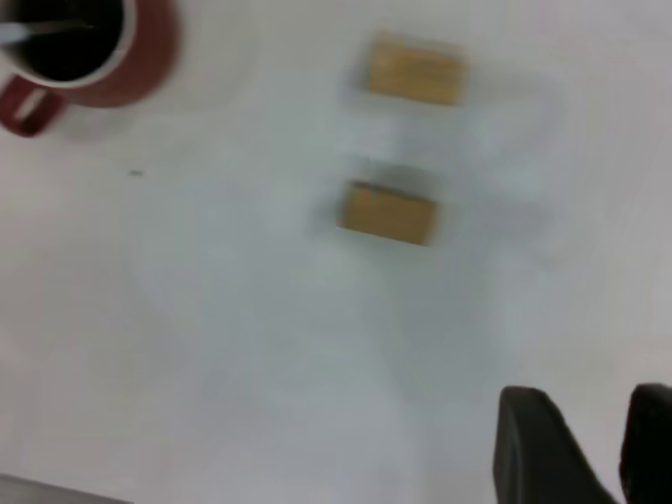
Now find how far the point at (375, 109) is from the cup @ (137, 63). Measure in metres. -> 0.157 m
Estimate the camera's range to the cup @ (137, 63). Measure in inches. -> 15.0 in
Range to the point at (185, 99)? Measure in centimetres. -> 43.9 cm
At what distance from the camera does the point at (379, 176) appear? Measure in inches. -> 17.6 in
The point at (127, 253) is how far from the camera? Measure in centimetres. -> 45.9 cm
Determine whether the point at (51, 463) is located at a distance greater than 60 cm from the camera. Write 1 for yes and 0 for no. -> 0
